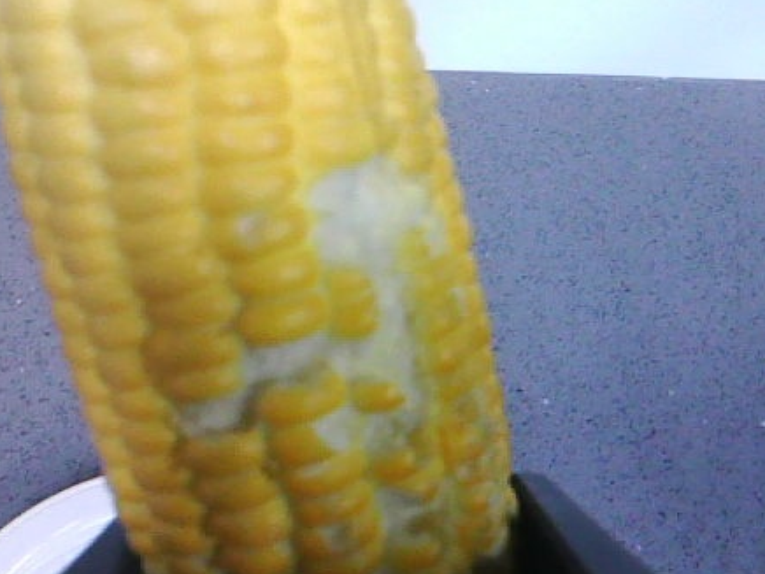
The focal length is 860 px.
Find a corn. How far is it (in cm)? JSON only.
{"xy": [232, 169], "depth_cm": 7.5}
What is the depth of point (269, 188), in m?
0.076
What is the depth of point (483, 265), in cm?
50.7
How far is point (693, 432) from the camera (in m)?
0.448
